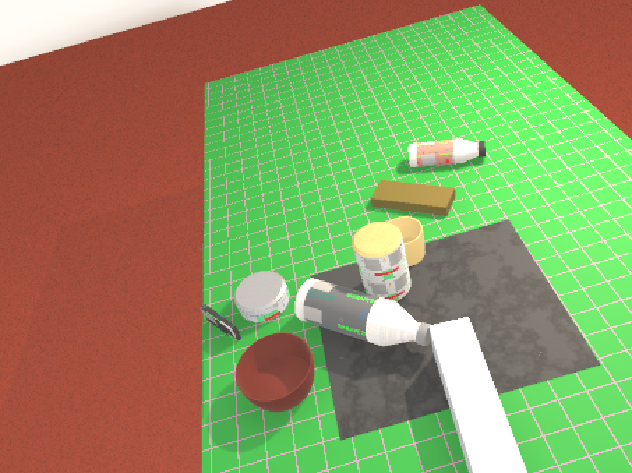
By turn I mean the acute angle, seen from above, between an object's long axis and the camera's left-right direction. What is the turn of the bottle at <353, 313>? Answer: 31°
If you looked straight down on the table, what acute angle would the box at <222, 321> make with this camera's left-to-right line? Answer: 44°
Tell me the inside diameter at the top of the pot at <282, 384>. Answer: 0.105 meters
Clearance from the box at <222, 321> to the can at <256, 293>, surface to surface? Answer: 0.026 meters
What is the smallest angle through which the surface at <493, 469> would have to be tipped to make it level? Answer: 0°
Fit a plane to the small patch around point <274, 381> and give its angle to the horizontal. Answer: 0°
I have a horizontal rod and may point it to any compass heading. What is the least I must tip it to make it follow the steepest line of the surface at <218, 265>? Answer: 0°
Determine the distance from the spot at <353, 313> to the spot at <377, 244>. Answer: 0.102 meters
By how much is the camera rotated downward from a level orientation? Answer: 41°
